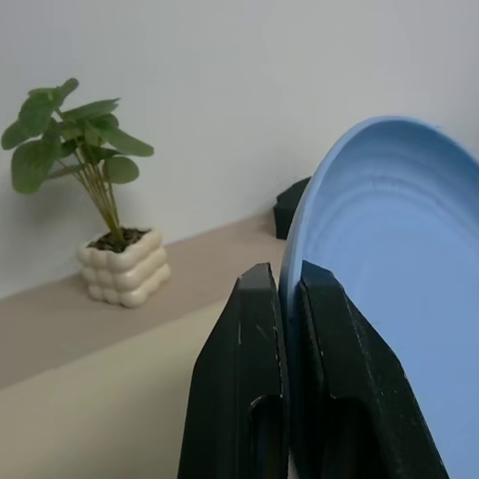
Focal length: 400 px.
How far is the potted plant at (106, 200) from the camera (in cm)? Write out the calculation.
Actual span ≈ 27.8 cm
Edges: (29, 92), (163, 280)
Span in the image = sqrt((163 - 29)^2 + (280 - 92)^2) = 231 px
Depth = focal length * actual span / span in the image = 400 * 27.8 / 231 = 48.1 cm
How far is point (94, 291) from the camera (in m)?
0.535
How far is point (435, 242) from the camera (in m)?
0.179
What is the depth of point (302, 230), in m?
0.095
